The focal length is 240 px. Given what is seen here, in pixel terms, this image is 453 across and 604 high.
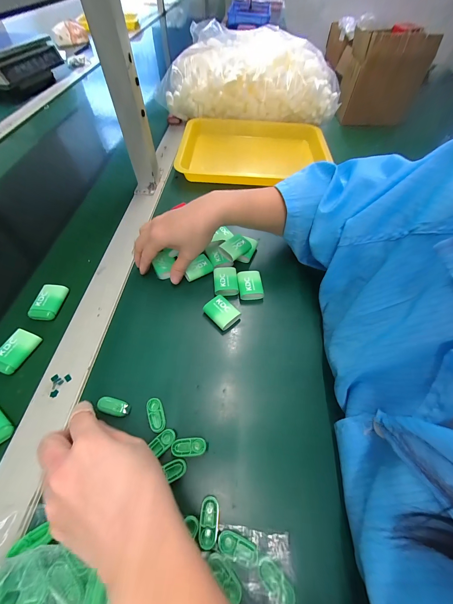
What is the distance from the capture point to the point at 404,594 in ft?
0.501

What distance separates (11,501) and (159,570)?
0.543 feet

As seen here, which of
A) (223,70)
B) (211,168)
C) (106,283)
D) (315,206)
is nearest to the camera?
(315,206)

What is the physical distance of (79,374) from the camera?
0.285m

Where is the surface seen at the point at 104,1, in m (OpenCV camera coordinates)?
(-0.146, -0.359, 0.287)

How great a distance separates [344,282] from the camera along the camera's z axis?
28.7 centimetres

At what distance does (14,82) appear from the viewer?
28.60 inches

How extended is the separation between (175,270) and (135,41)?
6.130 feet

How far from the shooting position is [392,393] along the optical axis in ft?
0.735

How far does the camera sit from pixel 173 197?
0.516 m

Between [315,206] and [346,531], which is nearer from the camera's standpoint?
[346,531]

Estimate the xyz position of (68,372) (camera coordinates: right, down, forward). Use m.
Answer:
(-0.187, 0.083, 0.284)

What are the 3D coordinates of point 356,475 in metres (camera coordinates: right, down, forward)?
(0.119, 0.158, 0.219)

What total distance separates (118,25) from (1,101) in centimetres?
80.4

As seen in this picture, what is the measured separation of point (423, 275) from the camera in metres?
0.209

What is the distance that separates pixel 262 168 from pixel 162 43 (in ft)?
6.014

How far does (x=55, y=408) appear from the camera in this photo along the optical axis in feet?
0.869

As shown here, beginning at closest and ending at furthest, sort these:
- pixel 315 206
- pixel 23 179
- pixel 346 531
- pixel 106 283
pixel 346 531 → pixel 315 206 → pixel 106 283 → pixel 23 179

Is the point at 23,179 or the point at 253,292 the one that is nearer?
the point at 253,292

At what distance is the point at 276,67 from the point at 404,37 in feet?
6.720

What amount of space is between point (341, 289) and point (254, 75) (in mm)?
575

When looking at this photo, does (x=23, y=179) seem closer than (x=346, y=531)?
No

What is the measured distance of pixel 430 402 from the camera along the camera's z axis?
196 mm
